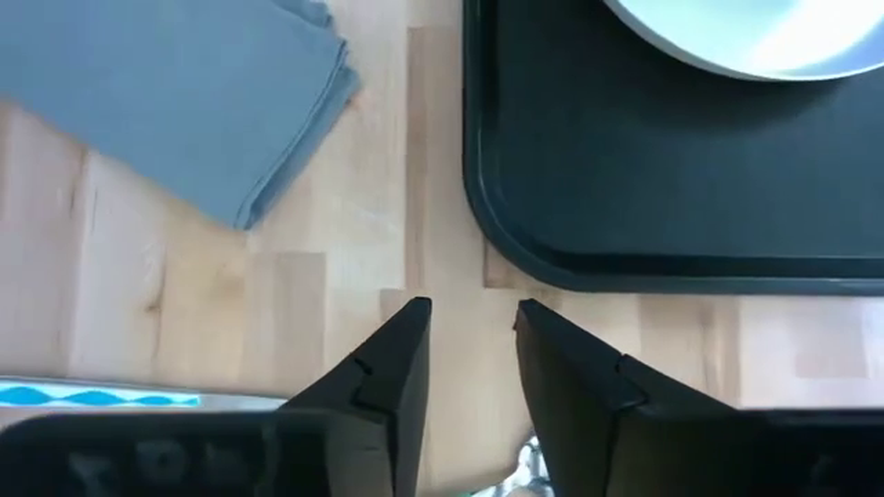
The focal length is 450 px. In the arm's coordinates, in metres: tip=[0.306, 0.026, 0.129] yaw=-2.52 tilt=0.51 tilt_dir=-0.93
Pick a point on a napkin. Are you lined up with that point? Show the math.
Napkin: pixel (200, 87)
Going straight down, the gripper lands at: (462, 321)
Error right in the picture ≈ -0.149 m
Error up in the picture ≈ 0.131 m
Picture right, in the arm's axes = (cos(yaw), sin(yaw)) = (cos(-2.52), sin(-2.52)) = (-0.813, -0.582)
Picture up, in the arm's axes = (-sin(yaw), cos(yaw)) = (0.582, -0.813)
Move = error right × picture right + error up × picture up = -0.149 × (-0.813, -0.582) + 0.131 × (0.582, -0.813) = (0.197, -0.020) m
Target = tip + move = (0.306, 0.026) + (0.197, -0.020) = (0.503, 0.006) m
Distance to move = √(0.197² + (-0.020)²) = 0.198 m
Lined up (within 0.02 m)? 0.198 ≥ 0.02, so no
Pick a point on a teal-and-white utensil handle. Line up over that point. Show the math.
Teal-and-white utensil handle: pixel (25, 392)
Going straight down, the gripper lands at: (462, 321)
Error right in the picture ≈ -0.224 m
Error up in the picture ≈ -0.038 m
Picture right, in the arm's axes = (cos(yaw), sin(yaw)) = (cos(-2.52), sin(-2.52)) = (-0.813, -0.582)
Picture up, in the arm's axes = (-sin(yaw), cos(yaw)) = (0.582, -0.813)
Move = error right × picture right + error up × picture up = -0.224 × (-0.813, -0.582) + (-0.038) × (0.582, -0.813) = (0.160, 0.161) m
Target = tip + move = (0.306, 0.026) + (0.160, 0.161) = (0.466, 0.187) m
Distance to move = √(0.160² + 0.161²) = 0.227 m
Already lined up (within 0.02 m)? 0.227 ≥ 0.02, so no
